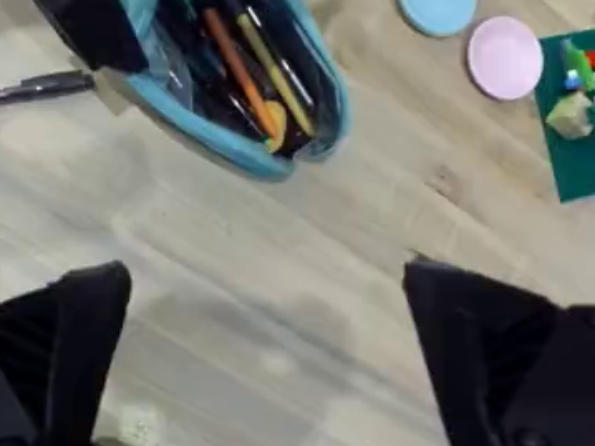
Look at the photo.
- In this picture, how far from the camera is the bag located at [221, 58]? Reply in plain English.
- 48.6 centimeters or so.
- Which is further into the scene, pixel [35, 159] or pixel [370, 159]? Reply in plain English.
- Pixel [370, 159] is further away.
- Along the viewing direction, how far away is pixel [305, 158]? Reply in plain English.
- About 50.8 centimeters.
- Is pixel [406, 353] at less than 120 centimeters from the camera? Reply YES or NO.
- YES
- Estimate how far from the lens pixel [143, 151] is. Reply in plain English.
- Looks like 49.4 centimeters.
- How far into the scene is pixel [367, 62], counting from the camera? Reply in plain English.
- Estimated at 55.7 centimeters.
- If you stretched a string from the bag located at [221, 58] straight to pixel [406, 353], how long would it be? Reply in plain English.
- About 30.3 centimeters.
